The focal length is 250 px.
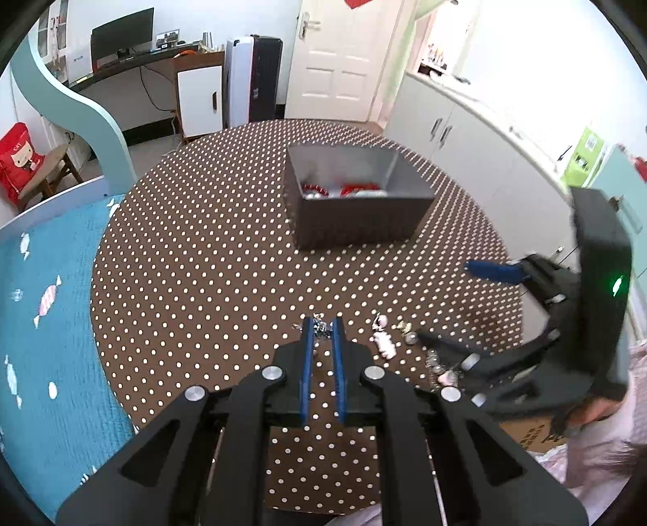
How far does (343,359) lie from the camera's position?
0.277 ft

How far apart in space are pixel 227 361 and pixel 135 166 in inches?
73.62

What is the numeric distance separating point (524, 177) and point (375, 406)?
968 mm

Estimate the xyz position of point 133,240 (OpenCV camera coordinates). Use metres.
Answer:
(-0.212, -0.025, 0.217)

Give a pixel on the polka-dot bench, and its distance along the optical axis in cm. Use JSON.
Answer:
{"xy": [202, 264], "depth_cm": 22.0}

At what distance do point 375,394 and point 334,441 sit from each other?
12.7 cm

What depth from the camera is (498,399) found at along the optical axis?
93mm

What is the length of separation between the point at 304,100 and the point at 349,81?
448mm

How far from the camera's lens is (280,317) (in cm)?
20.6

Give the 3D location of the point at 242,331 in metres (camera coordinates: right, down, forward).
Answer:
(-0.066, 0.057, 0.192)

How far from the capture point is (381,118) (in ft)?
7.21

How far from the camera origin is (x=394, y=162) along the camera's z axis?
29.4cm

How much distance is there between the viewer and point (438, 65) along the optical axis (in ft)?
10.89

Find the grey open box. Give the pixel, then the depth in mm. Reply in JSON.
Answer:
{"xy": [356, 218], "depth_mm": 231}

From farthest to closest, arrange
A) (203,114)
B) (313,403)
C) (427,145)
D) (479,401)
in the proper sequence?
(203,114) > (427,145) > (313,403) > (479,401)

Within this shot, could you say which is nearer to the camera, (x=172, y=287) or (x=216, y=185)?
(x=172, y=287)

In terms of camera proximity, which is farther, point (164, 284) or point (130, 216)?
point (130, 216)

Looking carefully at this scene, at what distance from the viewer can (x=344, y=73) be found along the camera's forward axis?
1.68 m

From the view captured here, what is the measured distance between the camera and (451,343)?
0.13 meters
